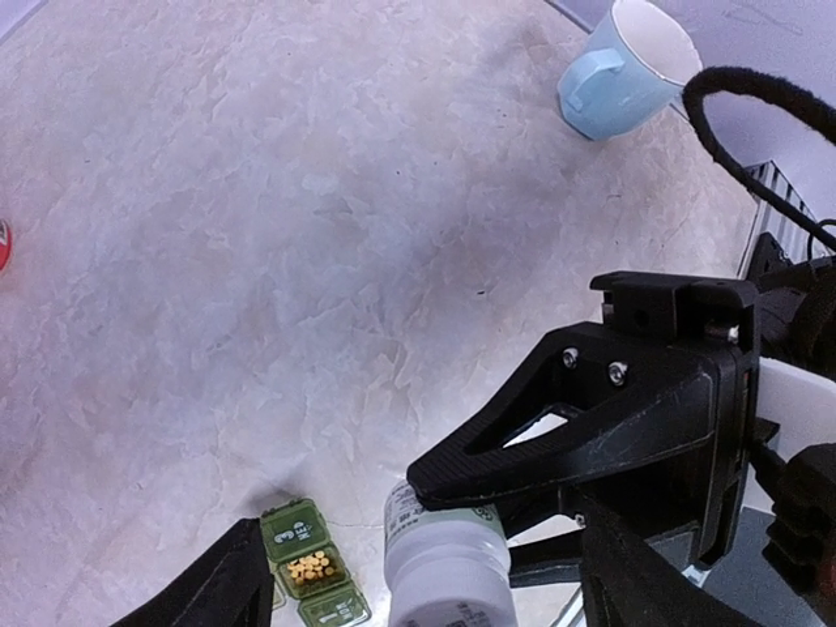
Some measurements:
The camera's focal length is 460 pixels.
Question: From the camera's angle, does the pale blue mug head right if it's pushed at the white pill bottle at pixel (448, 558)?
Answer: No.

Question: If the pale blue mug and the white pill bottle at pixel (448, 558) were lined up directly in front of the lens without changing how far each is from it, which would stay fully visible, the pale blue mug or the white pill bottle at pixel (448, 558)?
Answer: The white pill bottle.

Question: Moving a pointer rightward across the image, is the white pill bottle at pixel (448, 558) reached after the pale blue mug?
Answer: No.

Question: Suppose a sound pulse were emitted from the camera. Which would it hit sooner, the white pill bottle at pixel (448, 558) or the pale blue mug?
Answer: The white pill bottle.

